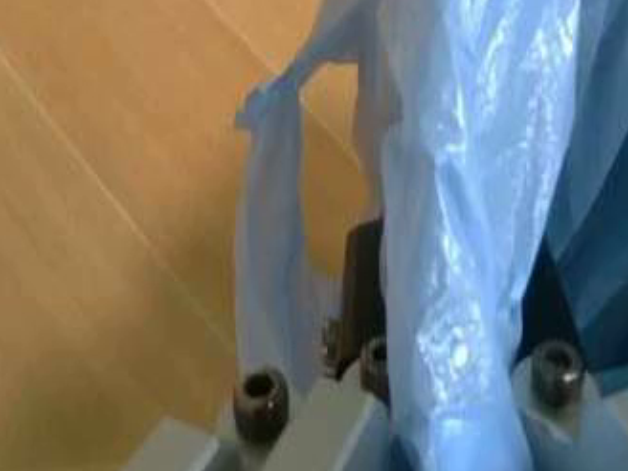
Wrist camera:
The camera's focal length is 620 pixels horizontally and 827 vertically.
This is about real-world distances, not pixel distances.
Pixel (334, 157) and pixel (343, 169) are 1.0 centimetres apart.
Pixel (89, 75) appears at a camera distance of 48.3 centimetres.
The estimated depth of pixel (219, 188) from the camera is 44.6 centimetres.
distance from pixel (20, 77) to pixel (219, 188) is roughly 16.7 centimetres
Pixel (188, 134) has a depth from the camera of 46.3 centimetres.
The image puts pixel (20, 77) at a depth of 48.2 centimetres.
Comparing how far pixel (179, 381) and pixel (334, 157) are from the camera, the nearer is pixel (179, 381).
